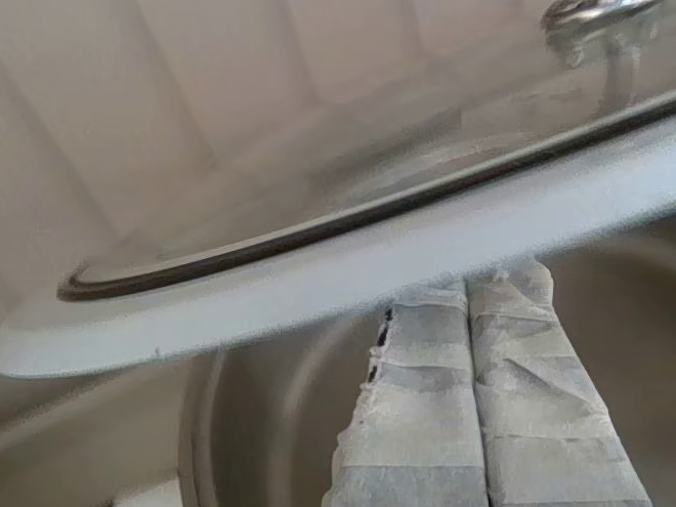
- Depth estimate for the surface at x=0, y=404, please.
- 0.487 m
- Find the depth of the surface at x=366, y=31.
- 0.428 m
- I need to know if the surface at x=148, y=35 is closer than 0.7 m to the camera. Write 1 for yes and 0 for no.
- 1
- Of the two, the surface at x=89, y=438 and the surface at x=195, y=495, which one is farther back?
- The surface at x=89, y=438
